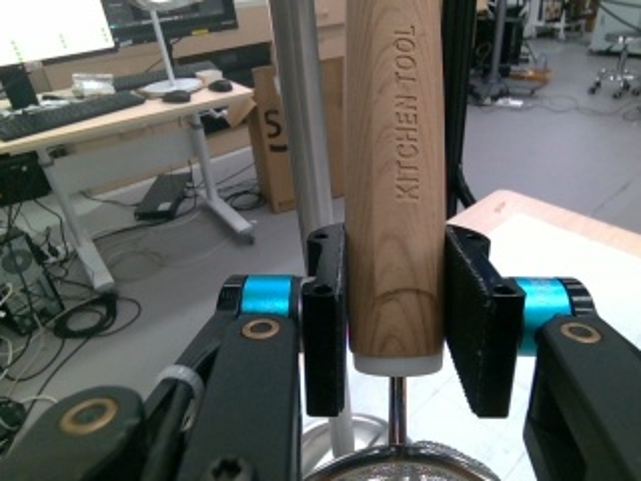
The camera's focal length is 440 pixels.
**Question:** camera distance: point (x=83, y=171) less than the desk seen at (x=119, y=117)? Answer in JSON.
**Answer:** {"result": false}

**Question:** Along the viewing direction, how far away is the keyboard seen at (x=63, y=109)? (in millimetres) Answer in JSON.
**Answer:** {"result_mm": 1437}

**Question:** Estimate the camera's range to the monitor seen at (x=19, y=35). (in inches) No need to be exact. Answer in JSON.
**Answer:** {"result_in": 53}

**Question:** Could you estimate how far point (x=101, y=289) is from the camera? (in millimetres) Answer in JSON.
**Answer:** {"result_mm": 1632}

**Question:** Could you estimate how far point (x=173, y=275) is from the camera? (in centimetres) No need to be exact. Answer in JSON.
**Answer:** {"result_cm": 176}

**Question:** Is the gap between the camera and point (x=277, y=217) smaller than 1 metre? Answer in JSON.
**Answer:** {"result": false}

